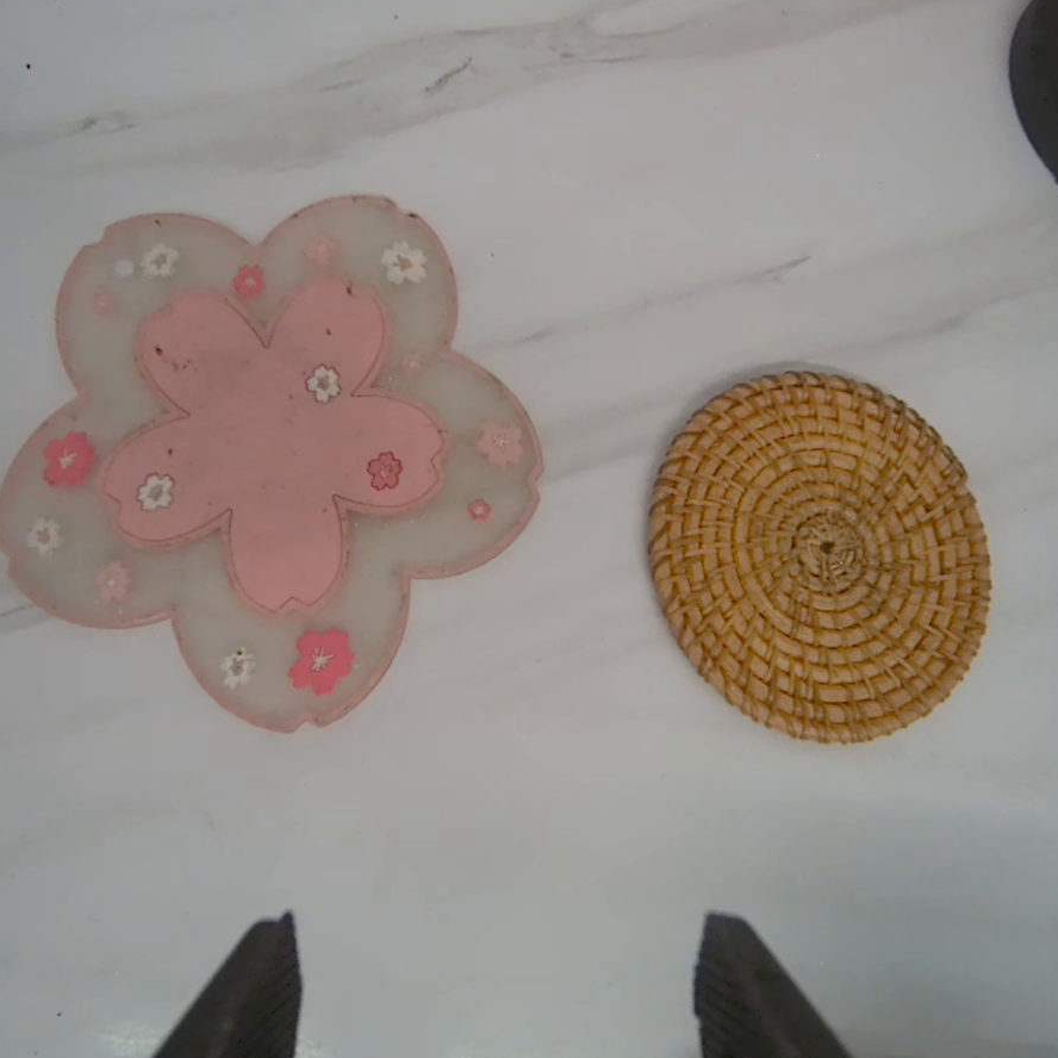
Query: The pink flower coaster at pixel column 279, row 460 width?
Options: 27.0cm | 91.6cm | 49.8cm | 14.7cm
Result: 14.7cm
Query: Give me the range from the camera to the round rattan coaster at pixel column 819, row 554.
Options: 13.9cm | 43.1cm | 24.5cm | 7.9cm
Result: 24.5cm
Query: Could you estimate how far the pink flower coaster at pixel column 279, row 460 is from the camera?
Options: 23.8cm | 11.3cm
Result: 23.8cm
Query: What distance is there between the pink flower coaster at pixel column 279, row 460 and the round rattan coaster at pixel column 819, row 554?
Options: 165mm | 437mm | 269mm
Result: 165mm
